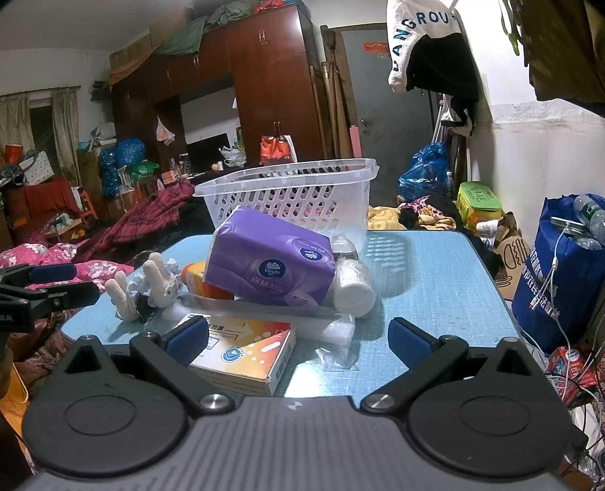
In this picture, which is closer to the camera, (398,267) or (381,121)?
(398,267)

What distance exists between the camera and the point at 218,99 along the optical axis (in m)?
2.96

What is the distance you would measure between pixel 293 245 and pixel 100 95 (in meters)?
4.51

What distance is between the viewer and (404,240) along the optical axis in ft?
1.46

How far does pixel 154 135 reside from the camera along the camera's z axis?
9.369 ft

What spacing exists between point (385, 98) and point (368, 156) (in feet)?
2.07

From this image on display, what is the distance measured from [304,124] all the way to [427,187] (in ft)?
4.60

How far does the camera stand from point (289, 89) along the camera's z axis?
2286 mm

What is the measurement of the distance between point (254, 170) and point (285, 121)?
213.4 centimetres

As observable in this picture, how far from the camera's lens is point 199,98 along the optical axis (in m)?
3.02

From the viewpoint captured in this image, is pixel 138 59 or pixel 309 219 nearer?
pixel 309 219

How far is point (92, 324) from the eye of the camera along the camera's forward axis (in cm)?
31.9

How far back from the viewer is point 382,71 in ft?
7.33

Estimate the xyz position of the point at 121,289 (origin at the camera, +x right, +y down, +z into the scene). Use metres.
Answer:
(-0.230, 0.046, 0.313)

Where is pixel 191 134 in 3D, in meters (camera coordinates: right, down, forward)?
(-1.396, -1.556, 3.254)

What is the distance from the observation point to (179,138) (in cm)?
320.2

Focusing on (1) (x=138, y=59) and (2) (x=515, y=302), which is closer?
(2) (x=515, y=302)
